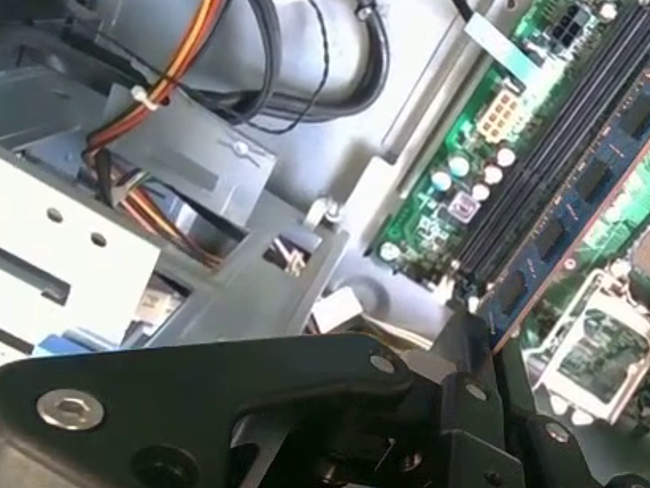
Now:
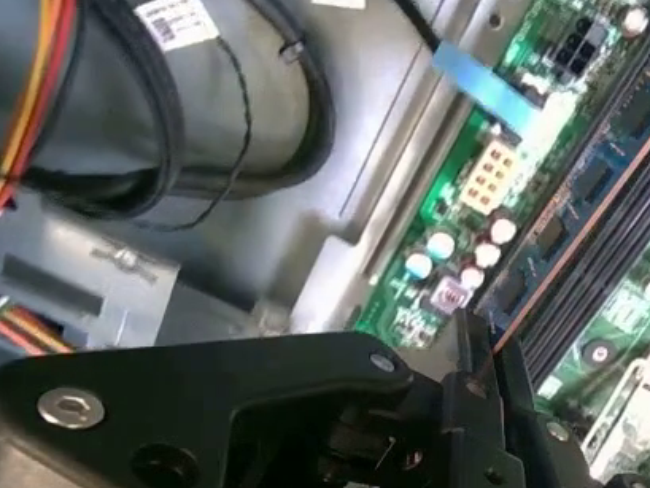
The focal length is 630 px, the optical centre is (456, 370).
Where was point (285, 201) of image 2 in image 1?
[343, 127]
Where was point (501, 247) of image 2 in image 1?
[503, 169]
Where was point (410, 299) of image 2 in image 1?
[431, 209]
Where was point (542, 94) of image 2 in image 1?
[541, 57]
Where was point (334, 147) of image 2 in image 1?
[384, 87]
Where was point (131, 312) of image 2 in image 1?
[238, 187]
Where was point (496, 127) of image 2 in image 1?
[506, 80]
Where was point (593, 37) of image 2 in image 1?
[579, 19]
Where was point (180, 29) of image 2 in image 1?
out of view
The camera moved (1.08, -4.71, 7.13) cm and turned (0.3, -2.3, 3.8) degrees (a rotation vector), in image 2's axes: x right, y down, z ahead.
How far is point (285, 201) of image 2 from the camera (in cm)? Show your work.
In image 1: (343, 127)
Lens distortion: small
Corrected for the turn = (343, 127) rotated by (-0.3, 2.3, -3.8) degrees = (354, 140)
Shift in x = 354 - 285 = 69 px
Pixels from centre = 354 - 456 = -102 px
Depth = (focal length × move right - pixels from centre × move ahead) / shift = (630 × 1.08 - (-102) × 7.13) / 69 = (680.4 - (-727.26)) / 69 = 1407.66 / 69 = 20.4 cm
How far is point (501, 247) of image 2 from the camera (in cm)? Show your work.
In image 1: (503, 169)
Lens distortion: small
Corrected for the turn = (503, 169) rotated by (-0.3, 2.3, -3.8) degrees = (515, 168)
Shift in y = 168 - 247 = -79 px
Pixels from centre = 168 - 370 = -202 px
Depth = (focal length × move down - pixels from centre × move ahead) / shift = (630 × (-4.71) - (-202) × 7.13) / (-79) = (-2967.3 - (-1440.26)) / (-79) = -1527.04 / (-79) = 19.3 cm
